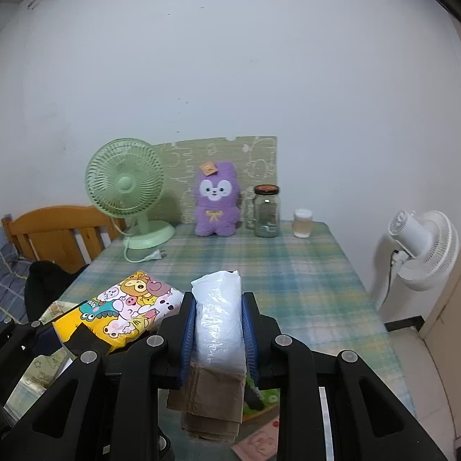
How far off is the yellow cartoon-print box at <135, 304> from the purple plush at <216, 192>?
530 mm.

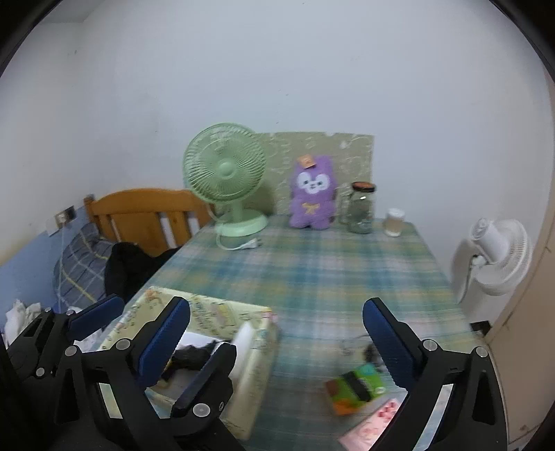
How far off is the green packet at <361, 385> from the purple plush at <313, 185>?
517 mm.

